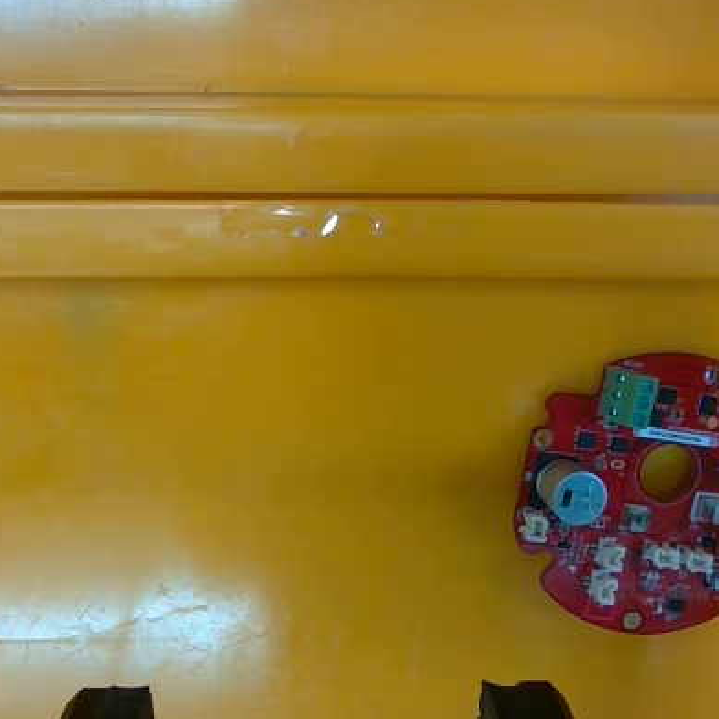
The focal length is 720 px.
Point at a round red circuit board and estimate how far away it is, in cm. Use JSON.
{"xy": [657, 492], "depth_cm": 22.8}
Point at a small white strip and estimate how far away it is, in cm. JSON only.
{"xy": [670, 431], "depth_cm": 22.2}
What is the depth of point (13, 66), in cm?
18.8
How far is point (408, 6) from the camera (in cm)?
18.7
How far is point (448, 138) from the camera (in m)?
0.136
